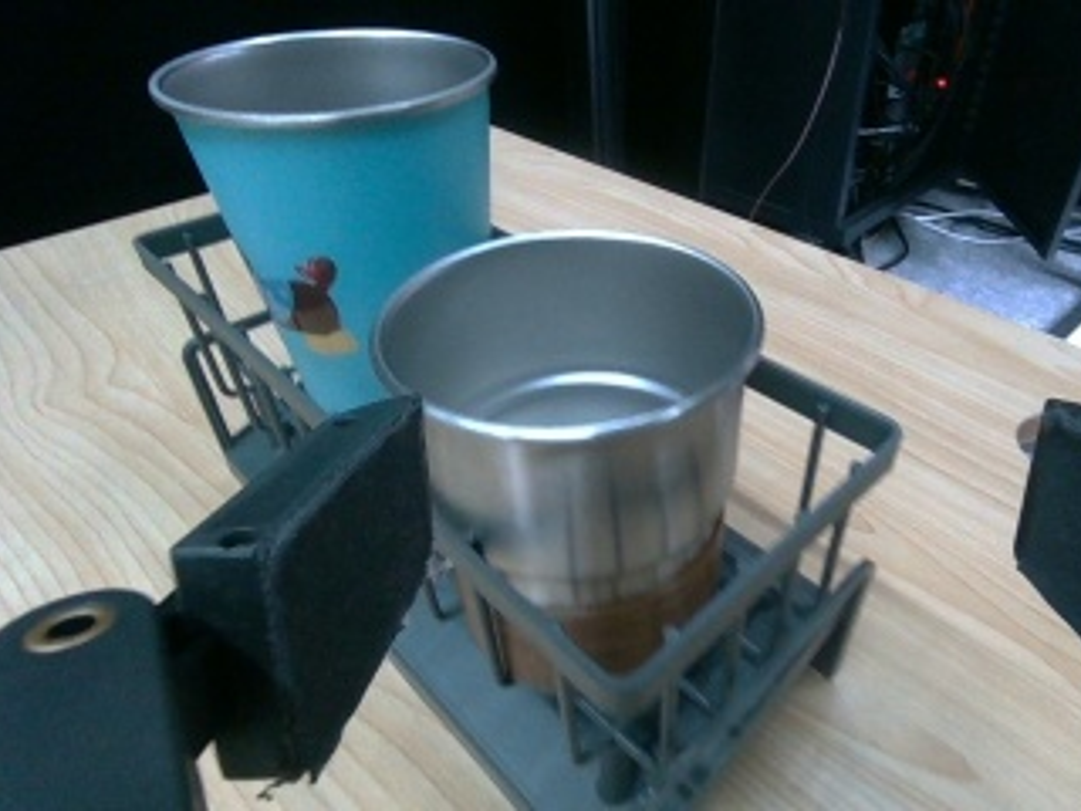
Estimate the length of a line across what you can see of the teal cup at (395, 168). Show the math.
Real size ~ 7.2 cm
Edges: (242, 247), (488, 121)
Size in pixels = sqrt((488 - 242)**2 + (247 - 121)**2) = 276 px
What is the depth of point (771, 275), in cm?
43.5
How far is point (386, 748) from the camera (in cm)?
21.0
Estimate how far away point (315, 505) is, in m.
0.067
